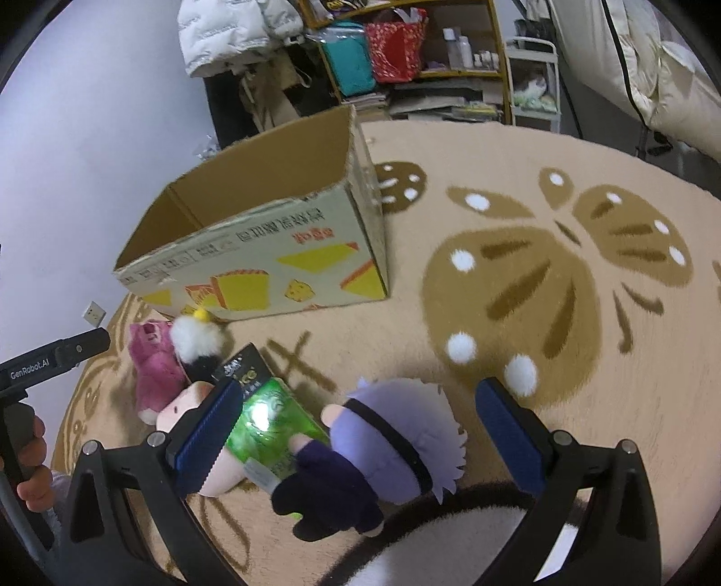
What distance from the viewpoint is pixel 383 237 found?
0.801 ft

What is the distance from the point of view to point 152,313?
12.15 inches

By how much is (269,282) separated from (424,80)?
3.498 feet

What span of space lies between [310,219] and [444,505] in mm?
182

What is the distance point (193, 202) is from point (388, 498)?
14.02 inches

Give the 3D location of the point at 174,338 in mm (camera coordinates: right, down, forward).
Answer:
(-162, 34, 202)

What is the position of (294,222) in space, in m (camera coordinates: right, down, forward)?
(-0.036, -0.043, 0.149)

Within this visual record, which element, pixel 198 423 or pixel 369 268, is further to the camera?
pixel 369 268

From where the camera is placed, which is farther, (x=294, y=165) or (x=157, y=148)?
(x=157, y=148)

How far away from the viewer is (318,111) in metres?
1.026

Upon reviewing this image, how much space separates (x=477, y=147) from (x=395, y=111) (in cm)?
81.2

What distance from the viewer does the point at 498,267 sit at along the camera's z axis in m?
0.202

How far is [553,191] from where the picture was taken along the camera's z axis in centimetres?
23.4

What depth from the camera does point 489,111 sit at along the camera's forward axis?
0.797 m

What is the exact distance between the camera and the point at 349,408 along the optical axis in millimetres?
132

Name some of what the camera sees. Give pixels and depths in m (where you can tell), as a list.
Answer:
- white fluffy toy (195, 338): 0.200 m
- green tissue pack (270, 424): 0.139 m
- open cardboard box (270, 266): 0.183 m
- pink round plush (211, 478)
- purple-haired plush doll (383, 446): 0.111 m
- pink plush bear (150, 360): 0.184 m

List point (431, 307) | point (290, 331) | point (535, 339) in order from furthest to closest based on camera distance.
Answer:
point (290, 331), point (431, 307), point (535, 339)

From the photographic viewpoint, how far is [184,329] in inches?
7.91
